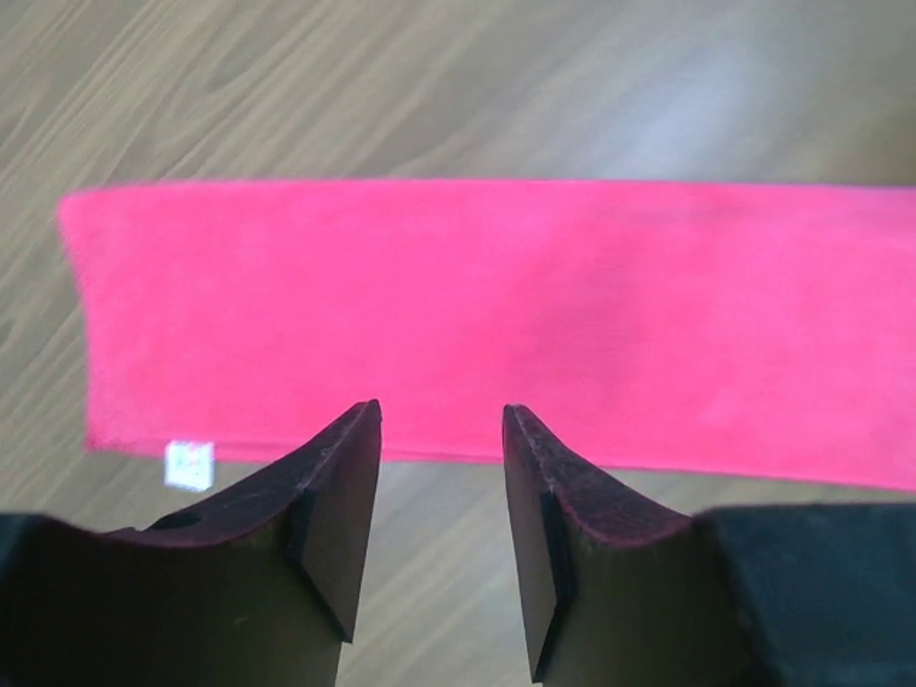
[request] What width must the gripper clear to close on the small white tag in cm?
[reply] 2.9 cm
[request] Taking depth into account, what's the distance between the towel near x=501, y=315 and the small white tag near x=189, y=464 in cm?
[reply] 19.6 cm
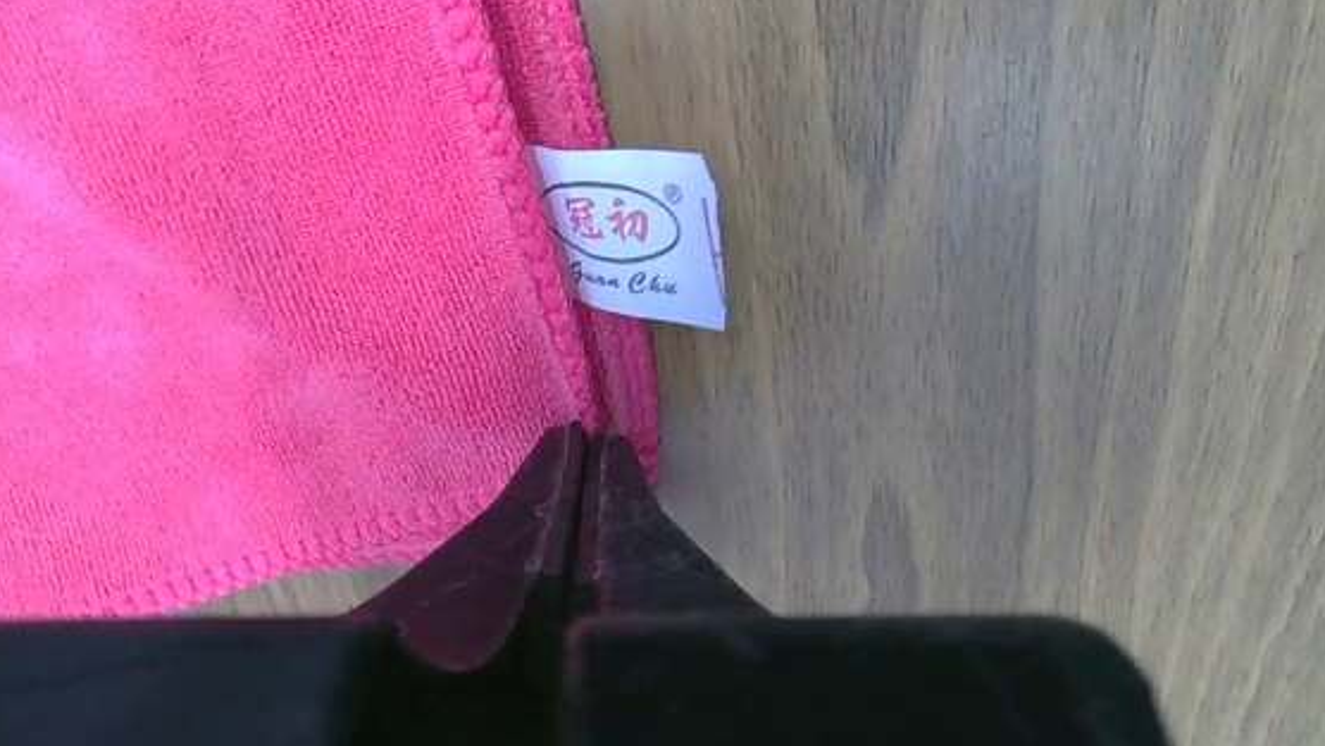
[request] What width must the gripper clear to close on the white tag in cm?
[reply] 2.3 cm
